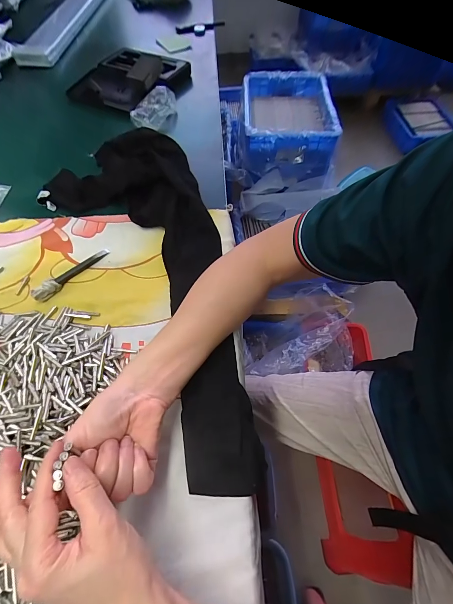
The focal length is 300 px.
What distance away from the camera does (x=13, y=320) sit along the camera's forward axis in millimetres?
366

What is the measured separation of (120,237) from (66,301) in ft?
0.389

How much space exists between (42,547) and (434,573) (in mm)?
499

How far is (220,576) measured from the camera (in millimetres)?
241

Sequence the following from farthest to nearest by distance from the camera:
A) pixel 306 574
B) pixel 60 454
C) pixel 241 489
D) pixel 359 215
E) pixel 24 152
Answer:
pixel 306 574
pixel 24 152
pixel 241 489
pixel 359 215
pixel 60 454

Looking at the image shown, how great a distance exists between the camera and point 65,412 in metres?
0.293

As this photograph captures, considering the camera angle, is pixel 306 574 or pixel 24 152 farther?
pixel 306 574

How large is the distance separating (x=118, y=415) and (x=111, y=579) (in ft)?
0.321

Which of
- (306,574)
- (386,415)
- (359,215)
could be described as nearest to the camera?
(359,215)

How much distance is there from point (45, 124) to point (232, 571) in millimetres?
837

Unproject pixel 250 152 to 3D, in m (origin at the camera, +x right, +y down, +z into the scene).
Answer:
(0.076, -0.462, 0.936)

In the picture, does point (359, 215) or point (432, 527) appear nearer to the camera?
point (359, 215)

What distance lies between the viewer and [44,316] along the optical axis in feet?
1.204

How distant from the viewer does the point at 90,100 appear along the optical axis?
63.1cm

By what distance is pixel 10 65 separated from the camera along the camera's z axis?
74.6 cm

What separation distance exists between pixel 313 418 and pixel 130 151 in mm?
540

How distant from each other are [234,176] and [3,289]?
79.3 cm

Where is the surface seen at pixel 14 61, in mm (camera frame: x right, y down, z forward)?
(-512, -581, 731)

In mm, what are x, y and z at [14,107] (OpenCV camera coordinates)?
(-437, -399, 621)

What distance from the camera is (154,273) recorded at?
39.8 centimetres

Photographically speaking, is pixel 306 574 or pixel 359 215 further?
pixel 306 574

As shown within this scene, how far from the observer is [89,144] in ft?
2.249

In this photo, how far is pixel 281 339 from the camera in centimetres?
98.0
